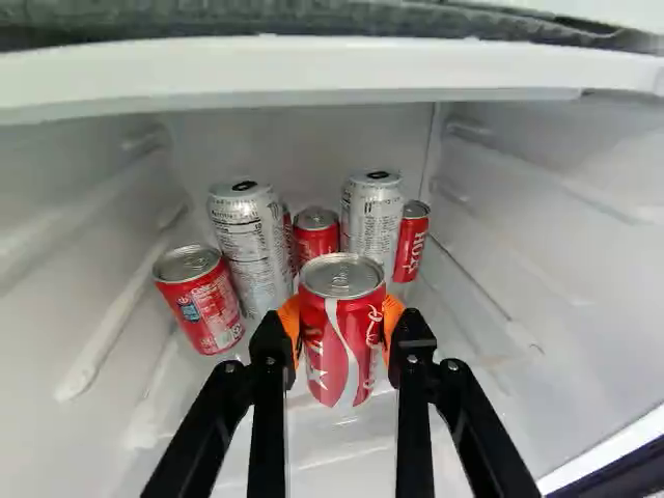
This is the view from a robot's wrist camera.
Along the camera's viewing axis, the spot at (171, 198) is 0.307 m out.
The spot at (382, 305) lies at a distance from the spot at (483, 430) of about 0.075 m.
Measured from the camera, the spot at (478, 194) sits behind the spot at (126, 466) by 0.123 m.
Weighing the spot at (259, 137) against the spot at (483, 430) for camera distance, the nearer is the spot at (483, 430).
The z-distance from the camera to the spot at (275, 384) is 0.114 m.
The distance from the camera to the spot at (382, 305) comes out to 0.151 m.
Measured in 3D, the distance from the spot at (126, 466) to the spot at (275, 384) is 0.197 m.
